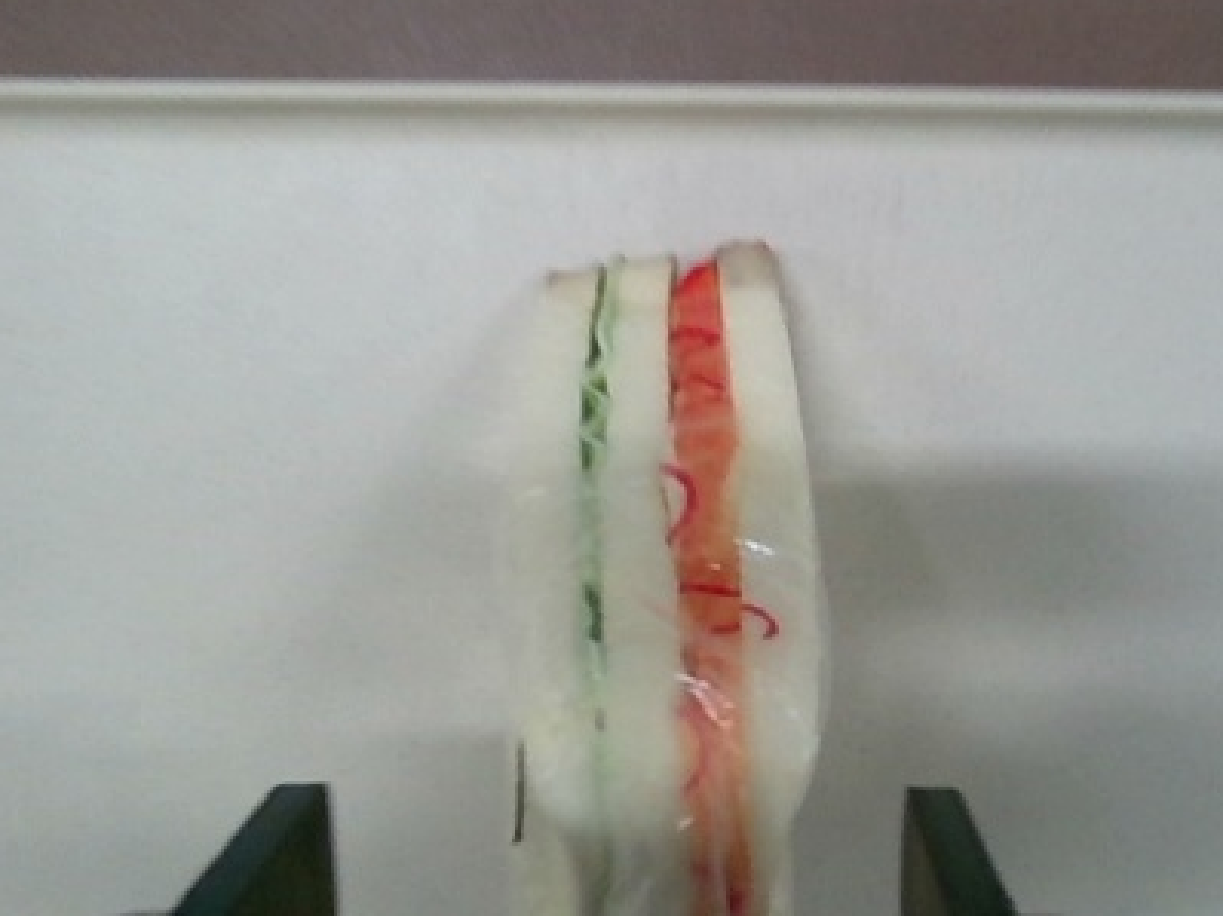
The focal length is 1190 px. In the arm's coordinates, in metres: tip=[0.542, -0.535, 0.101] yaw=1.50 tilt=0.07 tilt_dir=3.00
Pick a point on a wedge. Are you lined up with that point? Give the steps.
Wedge: pixel (660, 614)
Going straight down, the gripper lands at: (634, 764)
Gap right in the image ≈ 0.004 m
Gap up in the image ≈ 0.021 m
Image right, in the arm's axes = (cos(yaw), sin(yaw)) = (cos(1.50), sin(1.50)) = (0.071, 0.997)
Image up, in the arm's axes = (-sin(yaw), cos(yaw)) = (-0.997, 0.071)
Move = gap right × image right + gap up × image up = 0.004 × (0.071, 0.997) + 0.021 × (-0.997, 0.071) = (-0.021, 0.005) m
New position = tip + move = (0.542, -0.535) + (-0.021, 0.005) = (0.521, -0.530) m
Length of the move = √((-0.021)² + 0.005²) = 0.022 m
Lined up (within 0.02 m)? 0.022 ≥ 0.02, so no
